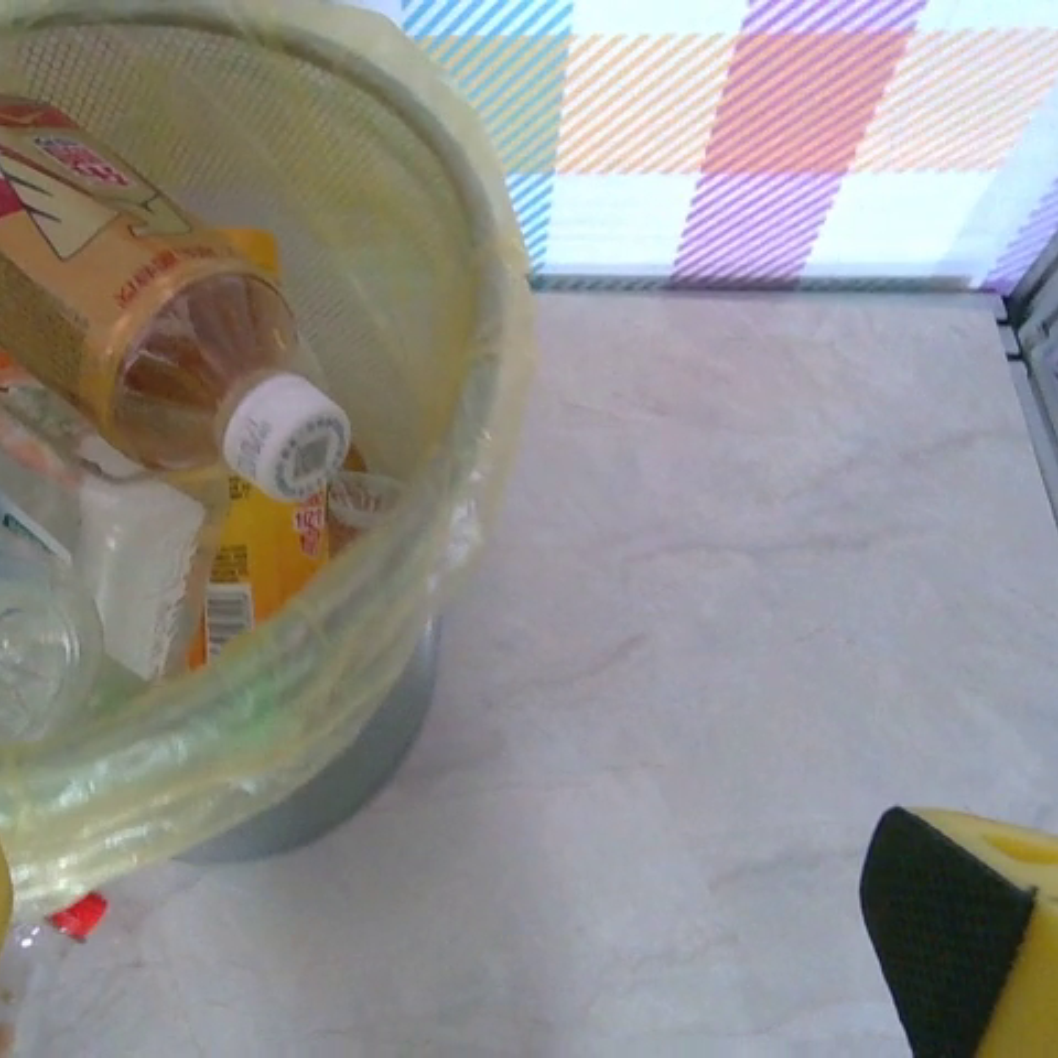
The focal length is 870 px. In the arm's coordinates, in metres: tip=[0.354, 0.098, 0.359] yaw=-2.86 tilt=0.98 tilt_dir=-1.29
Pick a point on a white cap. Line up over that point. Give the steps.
White cap: at (287, 435)
Where the gripper would land: (441, 991)
Offset right in the picture ≈ -0.036 m
Offset up in the picture ≈ 0.113 m
Picture right, in the arm's axes = (cos(yaw), sin(yaw)) = (cos(-2.86), sin(-2.86)) = (-0.961, -0.278)
Picture up, in the arm's axes = (-sin(yaw), cos(yaw)) = (0.278, -0.961)
Move = offset right · picture right + offset up · picture up = -0.036 · (-0.961, -0.278) + 0.113 · (0.278, -0.961) = (0.066, -0.099) m
Target = tip + move = (0.354, 0.098) + (0.066, -0.099) = (0.420, -0.001) m
Length of the move = √(0.066² + (-0.099)²) = 0.119 m
Already lined up (within 0.02 m)? 0.119 ≥ 0.02, so no
